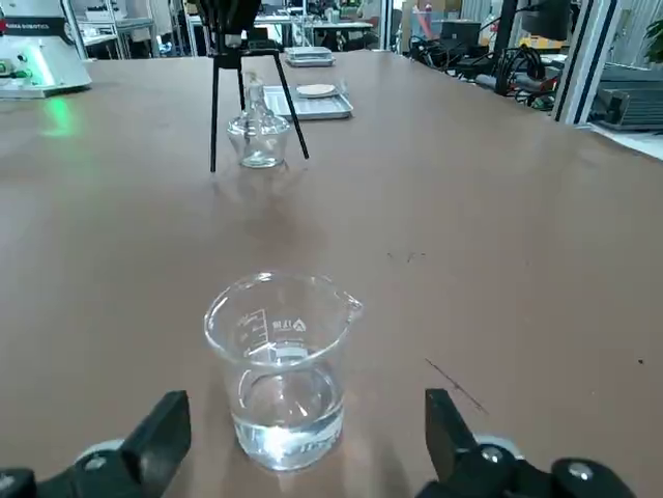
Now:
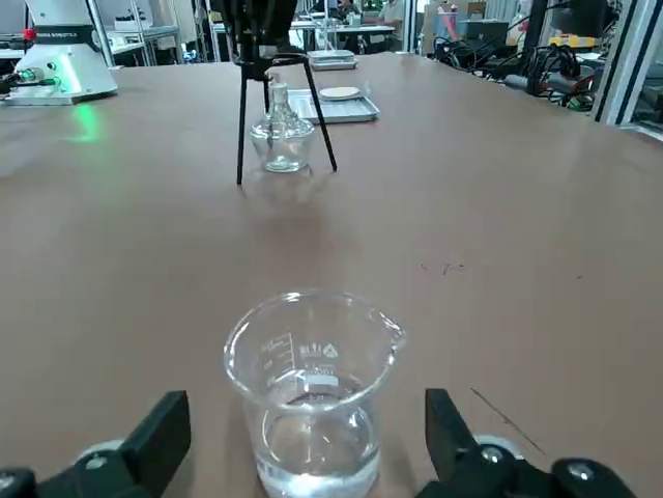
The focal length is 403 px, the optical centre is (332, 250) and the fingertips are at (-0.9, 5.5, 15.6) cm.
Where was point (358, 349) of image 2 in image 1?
[324, 322]
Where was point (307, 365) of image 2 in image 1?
[279, 339]
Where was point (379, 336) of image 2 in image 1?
[341, 310]
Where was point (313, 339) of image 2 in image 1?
[284, 316]
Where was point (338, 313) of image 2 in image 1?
[305, 292]
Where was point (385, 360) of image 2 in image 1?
[344, 327]
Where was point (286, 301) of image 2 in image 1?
[259, 280]
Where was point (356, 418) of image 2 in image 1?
[322, 382]
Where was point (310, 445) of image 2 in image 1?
[281, 407]
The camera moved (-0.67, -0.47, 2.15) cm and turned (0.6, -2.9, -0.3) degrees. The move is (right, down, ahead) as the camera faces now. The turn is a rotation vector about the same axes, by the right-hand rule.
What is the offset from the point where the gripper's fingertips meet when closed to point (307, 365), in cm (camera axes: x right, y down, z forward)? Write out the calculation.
Same point in image 1: (279, 339)
Lens distortion: small
Without the rotation = (279, 339) rotated by (-0.6, 2.9, 0.3) degrees = (299, 343)
Parallax in y = 343 − 365 = -22 px
Pixels from centre = 343 − 250 = 93 px
Depth = (focal length × move down − pixels from centre × move ahead) ÷ parallax = (403 × (-0.47) − 93 × 2.15) ÷ (-22) = (-189.41 − 199.95) ÷ (-22) = -389.36 ÷ (-22) = 17.7 cm
Right of the camera = (x − centre x) × depth ÷ focal length = (307 − 332) × 17.7 ÷ 403 = -1.1 cm
Down from the camera = (y − centre y) × depth ÷ focal length = (365 − 250) × 17.7 ÷ 403 = 5.1 cm
From the fingertips = (right, down, depth) − fingertips = (-1.1, 5.1, 17.7) − (-0.9, 5.5, 15.6) = (-0.2, -0.4, 2.1) cm
Would closing now pinch that exact spot? no
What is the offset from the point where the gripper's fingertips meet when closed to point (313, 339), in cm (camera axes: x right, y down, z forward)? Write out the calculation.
Same point in image 1: (284, 316)
Lens distortion: small
Without the rotation = (284, 316) rotated by (-0.6, 2.9, 0.3) degrees = (304, 320)
Parallax in y = 320 − 339 = -19 px
Pixels from centre = 320 − 250 = 70 px
Depth = (focal length × move down − pixels from centre × move ahead) ÷ parallax = (403 × (-0.47) − 70 × 2.15) ÷ (-19) = (-189.41 − 150.5) ÷ (-19) = -339.91 ÷ (-19) = 17.9 cm
Right of the camera = (x − centre x) × depth ÷ focal length = (313 − 332) × 17.9 ÷ 403 = -0.8 cm
Down from the camera = (y − centre y) × depth ÷ focal length = (339 − 250) × 17.9 ÷ 403 = 4.0 cm
From the fingertips = (right, down, depth) − fingertips = (-0.8, 4.0, 17.9) − (-0.9, 5.5, 15.6) = (0.1, -1.5, 2.3) cm
Would closing now pinch that exact spot? no
